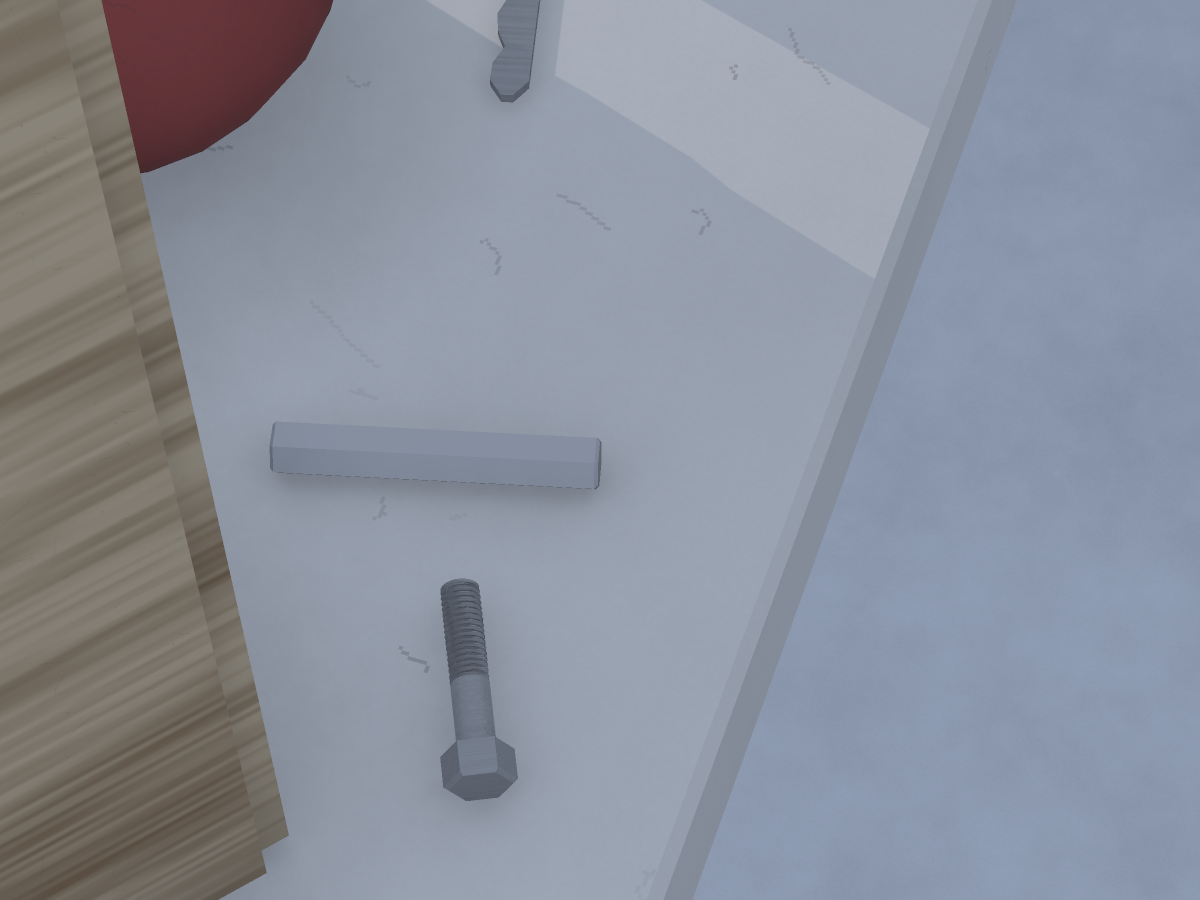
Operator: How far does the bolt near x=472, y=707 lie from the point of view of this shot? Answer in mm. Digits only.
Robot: 549
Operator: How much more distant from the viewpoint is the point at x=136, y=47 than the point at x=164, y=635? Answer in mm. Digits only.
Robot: 79
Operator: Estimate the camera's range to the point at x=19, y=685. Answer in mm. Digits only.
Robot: 468
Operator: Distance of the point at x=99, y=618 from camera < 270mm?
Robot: No.
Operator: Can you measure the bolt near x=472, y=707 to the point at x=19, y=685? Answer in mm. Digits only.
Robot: 97
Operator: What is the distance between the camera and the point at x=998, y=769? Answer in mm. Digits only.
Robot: 1582
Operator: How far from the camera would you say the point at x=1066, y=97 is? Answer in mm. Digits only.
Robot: 1761
